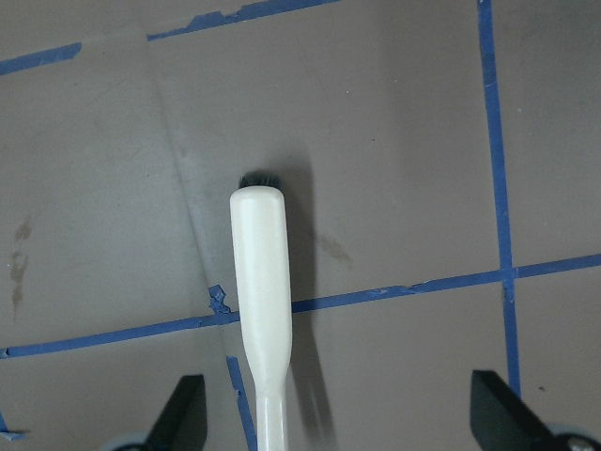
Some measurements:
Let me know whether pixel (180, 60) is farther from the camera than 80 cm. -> No
